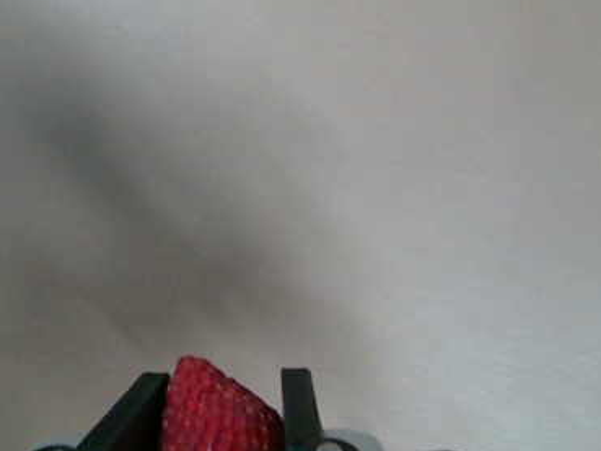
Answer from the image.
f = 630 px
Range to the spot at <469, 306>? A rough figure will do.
22 cm.
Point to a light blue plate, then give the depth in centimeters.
I can't find the light blue plate in this picture.
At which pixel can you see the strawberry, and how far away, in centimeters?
<219, 443>, 13 cm
